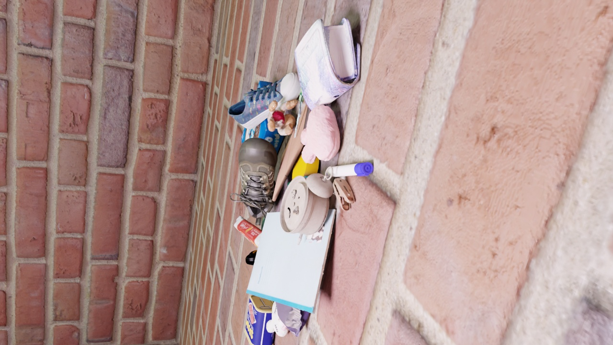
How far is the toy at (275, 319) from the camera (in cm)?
96.3
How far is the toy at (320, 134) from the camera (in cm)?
80.2
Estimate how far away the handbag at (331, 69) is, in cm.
79.2
